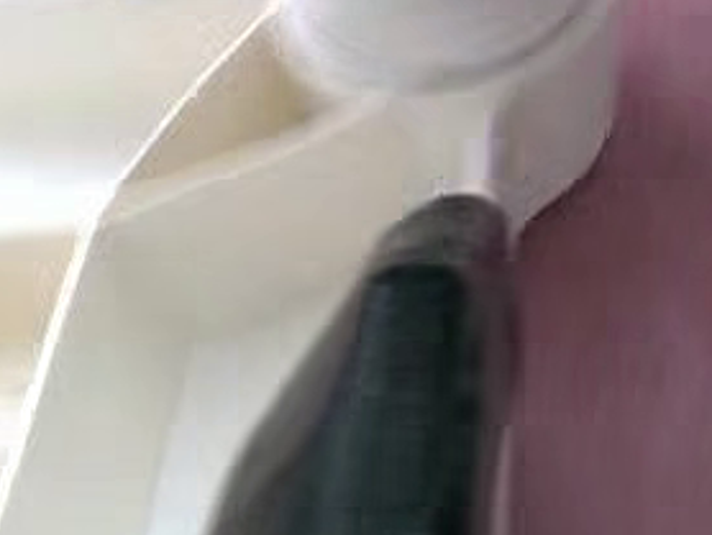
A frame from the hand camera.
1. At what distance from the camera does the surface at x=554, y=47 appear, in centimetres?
Around 16.5 cm.
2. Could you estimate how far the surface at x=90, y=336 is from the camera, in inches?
Around 6.4 in.
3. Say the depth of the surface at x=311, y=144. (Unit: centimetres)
Around 16.4 cm.
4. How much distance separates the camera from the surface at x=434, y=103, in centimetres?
Around 16.2 cm.
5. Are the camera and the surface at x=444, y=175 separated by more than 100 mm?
Yep.
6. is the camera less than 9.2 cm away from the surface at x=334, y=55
Nope.
